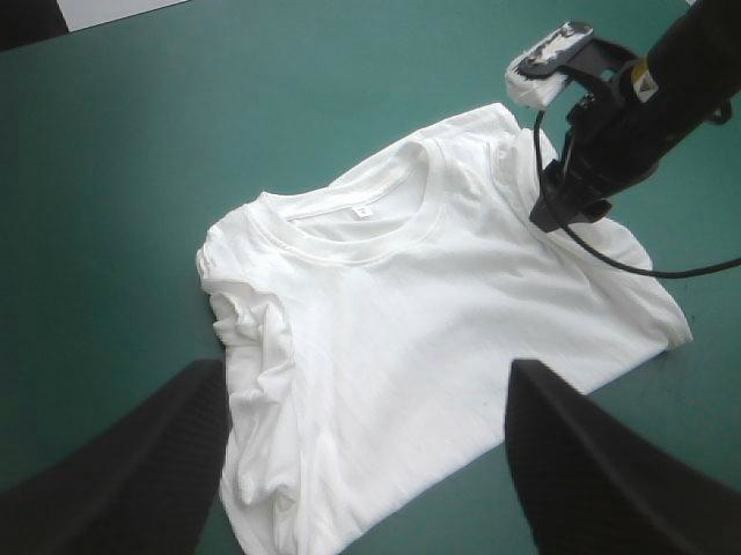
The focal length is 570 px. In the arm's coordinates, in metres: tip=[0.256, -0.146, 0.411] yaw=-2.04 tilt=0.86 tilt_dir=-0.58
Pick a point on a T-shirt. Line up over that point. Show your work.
T-shirt: at (379, 297)
Spot straight below the gripper: (316, 511)
Gap right in the image ~ 0.051 m
Gap up in the image ~ 0.166 m
Image right, in the arm's axes = (cos(yaw), sin(yaw)) = (cos(-2.04), sin(-2.04)) = (-0.452, -0.892)
Image up, in the arm's axes = (-sin(yaw), cos(yaw)) = (0.892, -0.452)
Move = gap right * image right + gap up * image up = 0.051 * (-0.452, -0.892) + 0.166 * (0.892, -0.452) = (0.125, -0.121) m
Goal = tip + move = (0.256, -0.146) + (0.125, -0.121) = (0.381, -0.267) m
Length of the move = sqrt(0.125**2 + (-0.121)**2) = 0.174 m
Lined up already (within 0.02 m)? 0.174 >= 0.02, so no
